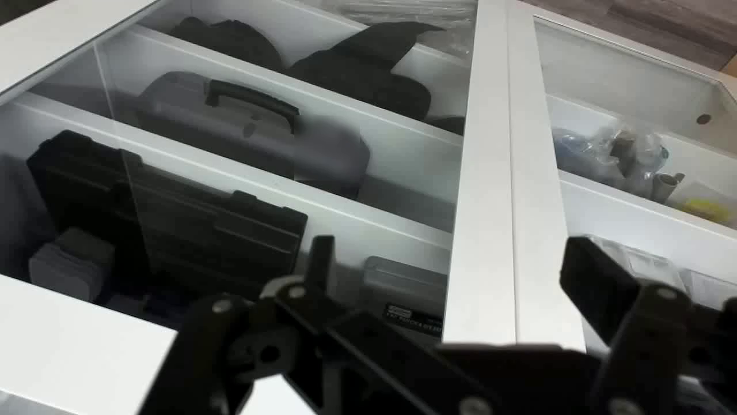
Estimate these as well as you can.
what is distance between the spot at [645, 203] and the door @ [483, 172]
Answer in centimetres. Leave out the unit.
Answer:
34.1
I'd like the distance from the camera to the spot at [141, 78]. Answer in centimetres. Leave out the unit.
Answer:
67.0
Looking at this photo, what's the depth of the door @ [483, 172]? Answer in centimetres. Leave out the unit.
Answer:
50.5
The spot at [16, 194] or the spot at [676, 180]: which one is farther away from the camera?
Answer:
spot at [676, 180]
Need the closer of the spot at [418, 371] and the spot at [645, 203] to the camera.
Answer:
spot at [418, 371]
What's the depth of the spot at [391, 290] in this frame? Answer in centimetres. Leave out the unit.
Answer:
50.4
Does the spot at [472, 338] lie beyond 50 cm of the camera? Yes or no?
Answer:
no
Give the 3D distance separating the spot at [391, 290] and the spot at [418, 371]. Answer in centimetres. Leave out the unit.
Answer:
43.1
